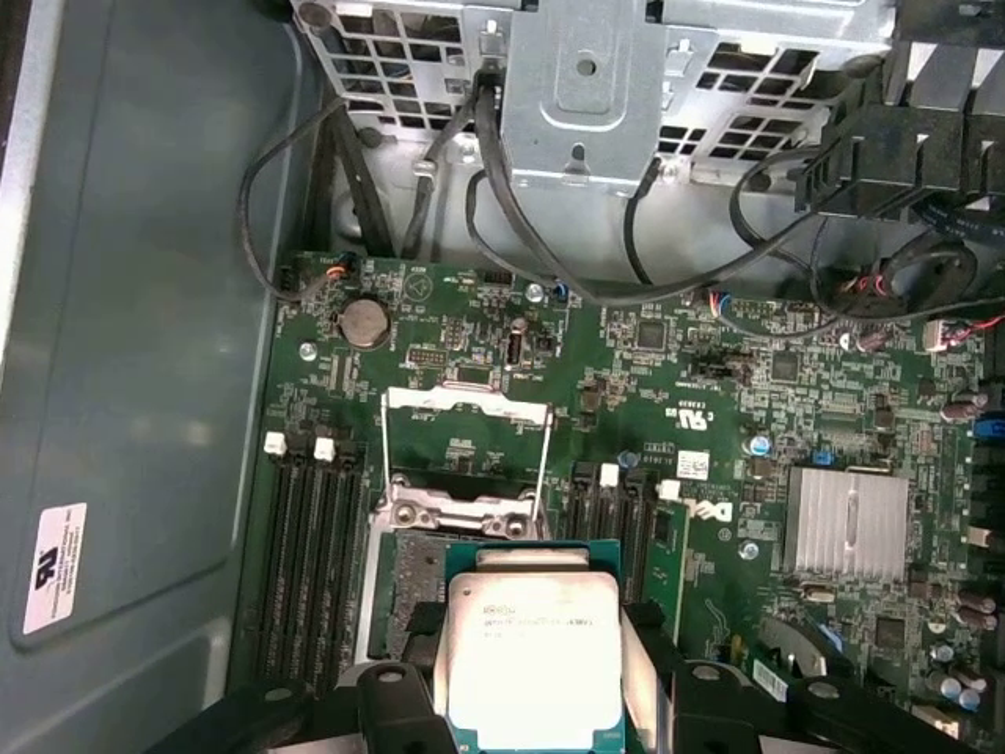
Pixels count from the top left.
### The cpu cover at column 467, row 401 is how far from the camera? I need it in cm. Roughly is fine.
The depth at the cpu cover at column 467, row 401 is 27 cm.

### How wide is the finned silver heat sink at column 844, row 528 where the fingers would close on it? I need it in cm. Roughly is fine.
The span of the finned silver heat sink at column 844, row 528 from edge to edge is 5 cm.

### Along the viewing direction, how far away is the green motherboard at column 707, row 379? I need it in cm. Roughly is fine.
The green motherboard at column 707, row 379 lies at roughly 26 cm from the camera.

